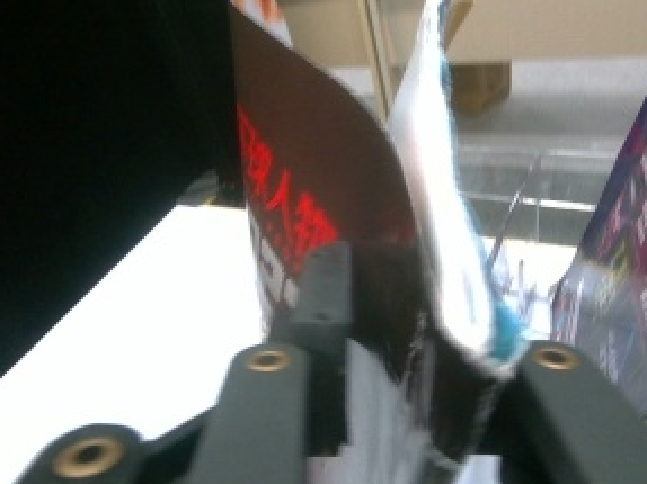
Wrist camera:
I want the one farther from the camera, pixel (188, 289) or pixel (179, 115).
pixel (179, 115)

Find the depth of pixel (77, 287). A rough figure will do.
135 cm

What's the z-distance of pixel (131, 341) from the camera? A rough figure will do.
45 cm

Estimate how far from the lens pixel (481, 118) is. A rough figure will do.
177 cm

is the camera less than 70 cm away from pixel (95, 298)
yep

